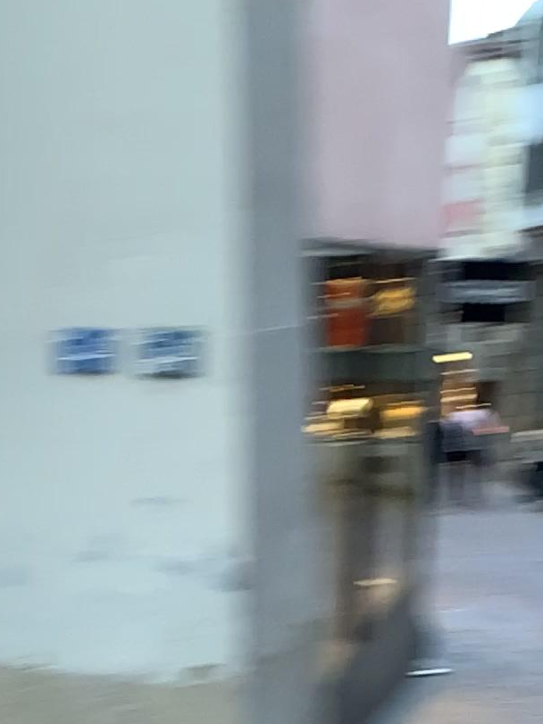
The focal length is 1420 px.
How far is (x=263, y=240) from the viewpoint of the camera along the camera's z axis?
3592mm

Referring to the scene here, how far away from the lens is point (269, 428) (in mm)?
3603

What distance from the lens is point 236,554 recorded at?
3.62 metres

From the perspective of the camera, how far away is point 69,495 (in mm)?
3699

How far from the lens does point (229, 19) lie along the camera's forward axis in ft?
11.7

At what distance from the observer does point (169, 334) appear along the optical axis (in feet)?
11.9

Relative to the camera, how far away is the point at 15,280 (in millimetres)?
3723

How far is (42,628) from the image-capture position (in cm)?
372

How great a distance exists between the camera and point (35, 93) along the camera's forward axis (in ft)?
12.1
